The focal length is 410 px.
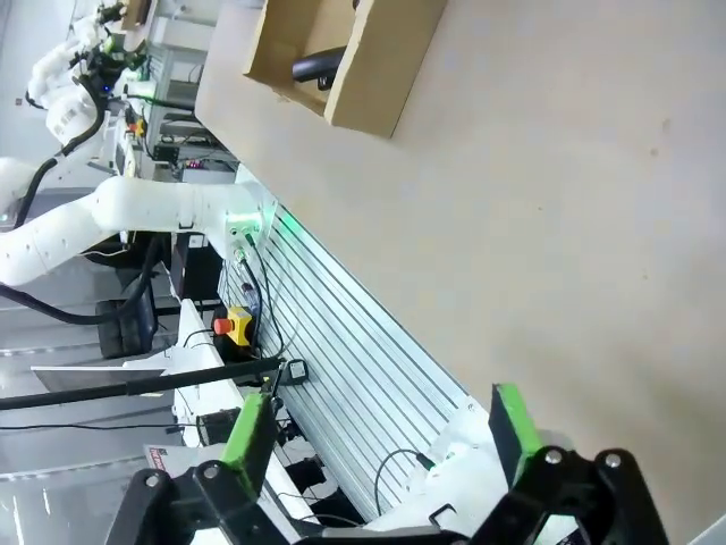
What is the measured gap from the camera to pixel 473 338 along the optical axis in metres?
0.368

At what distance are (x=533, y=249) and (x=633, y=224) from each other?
0.288 ft

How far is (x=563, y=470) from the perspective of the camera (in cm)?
8.8

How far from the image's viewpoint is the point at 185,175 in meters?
2.268

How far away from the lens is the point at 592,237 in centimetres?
27.7

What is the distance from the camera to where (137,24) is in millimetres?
1713

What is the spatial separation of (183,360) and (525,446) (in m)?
1.071

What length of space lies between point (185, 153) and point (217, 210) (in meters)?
1.752

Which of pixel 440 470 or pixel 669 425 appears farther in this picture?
pixel 440 470

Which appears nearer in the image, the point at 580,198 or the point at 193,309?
the point at 580,198

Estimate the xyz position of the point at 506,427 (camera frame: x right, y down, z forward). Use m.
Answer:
(0.044, 0.045, 0.116)

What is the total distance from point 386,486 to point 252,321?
0.517 meters

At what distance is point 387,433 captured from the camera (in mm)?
660

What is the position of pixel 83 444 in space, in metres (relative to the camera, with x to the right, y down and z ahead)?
(-2.249, 1.314, 2.581)

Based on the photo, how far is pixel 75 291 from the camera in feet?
11.561

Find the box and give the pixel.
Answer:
(370, 69)

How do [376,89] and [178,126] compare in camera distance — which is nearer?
[376,89]

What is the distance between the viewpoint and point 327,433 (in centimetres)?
80.7
